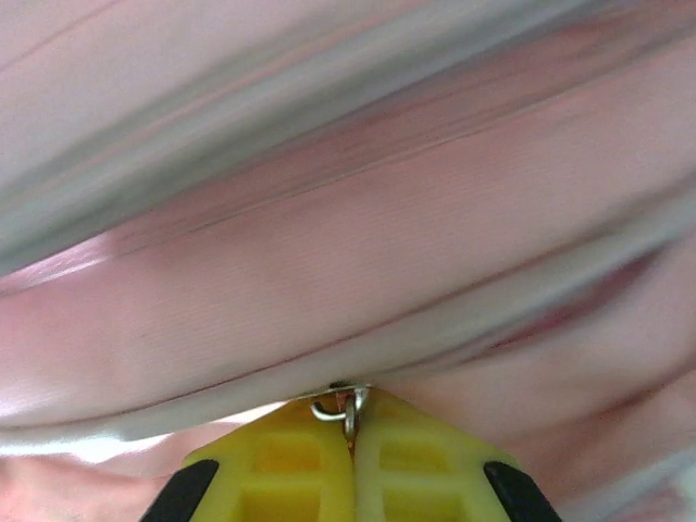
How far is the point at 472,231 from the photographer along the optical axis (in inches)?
3.24

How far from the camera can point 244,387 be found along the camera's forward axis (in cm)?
8.8

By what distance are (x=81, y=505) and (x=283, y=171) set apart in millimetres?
98

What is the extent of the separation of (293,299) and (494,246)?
1.61 inches

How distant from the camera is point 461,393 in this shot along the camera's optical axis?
0.088m

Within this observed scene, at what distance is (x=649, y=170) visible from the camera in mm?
78

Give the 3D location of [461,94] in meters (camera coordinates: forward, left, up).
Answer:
(0.085, -0.023, 0.033)

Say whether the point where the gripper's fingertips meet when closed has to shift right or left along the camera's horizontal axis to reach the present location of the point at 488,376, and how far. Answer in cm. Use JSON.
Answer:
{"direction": "right", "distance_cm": 2.8}

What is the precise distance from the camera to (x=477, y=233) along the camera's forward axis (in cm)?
8.2

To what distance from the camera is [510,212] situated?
8.1 centimetres

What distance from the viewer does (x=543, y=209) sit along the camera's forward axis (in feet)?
0.263

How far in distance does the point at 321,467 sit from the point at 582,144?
0.073m

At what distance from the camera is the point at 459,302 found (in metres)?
0.083

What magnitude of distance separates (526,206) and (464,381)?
3.7 cm

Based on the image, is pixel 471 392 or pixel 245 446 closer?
pixel 245 446

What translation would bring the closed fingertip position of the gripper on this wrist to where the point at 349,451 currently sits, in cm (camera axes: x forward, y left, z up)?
(-2.7, 0.1, 0.4)

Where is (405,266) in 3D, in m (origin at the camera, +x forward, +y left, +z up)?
(0.084, -0.012, -0.001)

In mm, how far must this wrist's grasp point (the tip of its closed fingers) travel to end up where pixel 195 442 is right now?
39

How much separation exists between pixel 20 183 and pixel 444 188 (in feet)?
0.313

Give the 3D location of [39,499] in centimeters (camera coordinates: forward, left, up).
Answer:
(10.8, 7.8, -6.1)

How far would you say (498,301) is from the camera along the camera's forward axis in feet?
0.268

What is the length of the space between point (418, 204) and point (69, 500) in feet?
0.370
